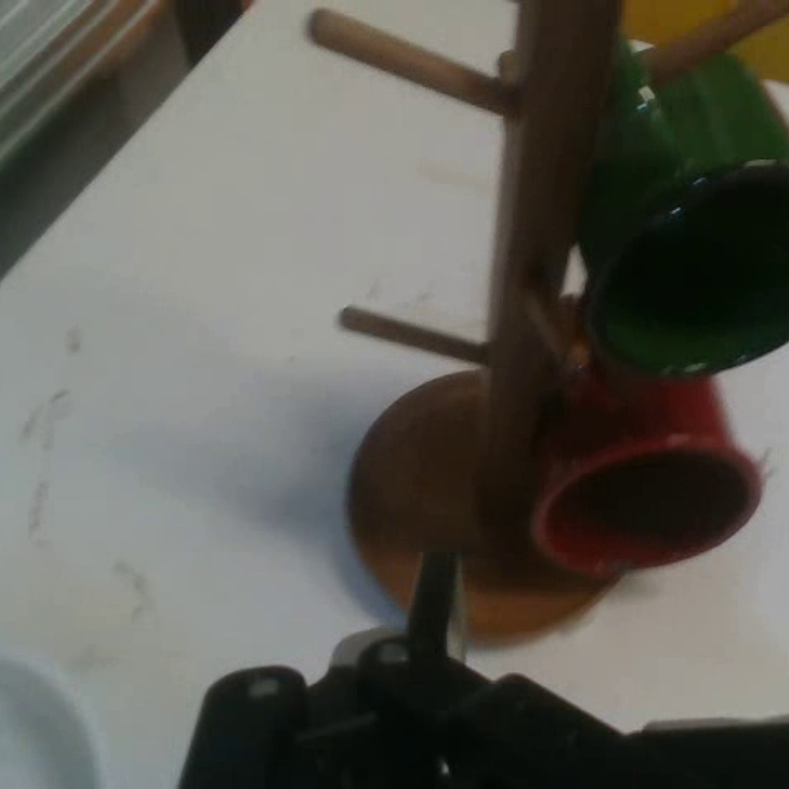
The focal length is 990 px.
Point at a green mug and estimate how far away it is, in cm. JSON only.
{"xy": [719, 242], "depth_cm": 34.8}
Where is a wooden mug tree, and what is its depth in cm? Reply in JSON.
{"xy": [444, 472], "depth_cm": 51.1}
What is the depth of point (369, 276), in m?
0.593
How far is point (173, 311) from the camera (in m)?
0.571
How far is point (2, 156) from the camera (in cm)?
62.5
